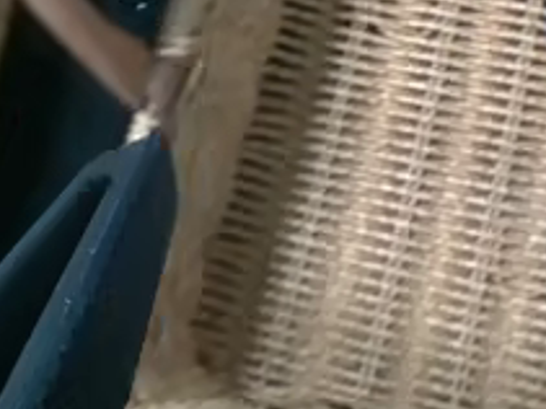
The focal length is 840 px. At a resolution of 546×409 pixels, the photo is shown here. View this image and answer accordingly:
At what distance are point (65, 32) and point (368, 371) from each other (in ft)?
0.455

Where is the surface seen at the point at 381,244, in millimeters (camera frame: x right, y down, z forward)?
(37, 13, 280)

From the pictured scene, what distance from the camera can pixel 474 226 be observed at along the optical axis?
272 mm

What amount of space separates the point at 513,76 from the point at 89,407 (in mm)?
215

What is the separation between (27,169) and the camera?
326 millimetres

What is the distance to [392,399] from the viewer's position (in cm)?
27.0

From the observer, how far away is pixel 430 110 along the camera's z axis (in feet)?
0.925

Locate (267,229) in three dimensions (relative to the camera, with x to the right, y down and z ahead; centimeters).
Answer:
(-0.1, 0.8, 29.1)

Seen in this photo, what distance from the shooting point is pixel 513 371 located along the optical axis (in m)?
0.260

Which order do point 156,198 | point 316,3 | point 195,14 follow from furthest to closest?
point 316,3 > point 195,14 > point 156,198

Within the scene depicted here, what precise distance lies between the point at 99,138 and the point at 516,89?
0.152m

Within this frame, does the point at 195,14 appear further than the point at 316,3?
No

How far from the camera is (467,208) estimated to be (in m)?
0.274

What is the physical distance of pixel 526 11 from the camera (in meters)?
0.278

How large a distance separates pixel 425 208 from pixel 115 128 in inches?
4.69

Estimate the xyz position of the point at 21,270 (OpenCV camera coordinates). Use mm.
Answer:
(-28, 8, 102)

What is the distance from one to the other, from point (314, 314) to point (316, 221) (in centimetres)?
3.1

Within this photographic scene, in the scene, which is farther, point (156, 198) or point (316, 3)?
point (316, 3)

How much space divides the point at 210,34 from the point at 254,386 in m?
0.115

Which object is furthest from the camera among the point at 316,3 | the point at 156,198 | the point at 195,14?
the point at 316,3

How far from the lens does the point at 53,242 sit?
0.352ft

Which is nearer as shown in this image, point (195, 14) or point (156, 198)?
point (156, 198)

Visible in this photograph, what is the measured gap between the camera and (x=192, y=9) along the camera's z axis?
0.240 m
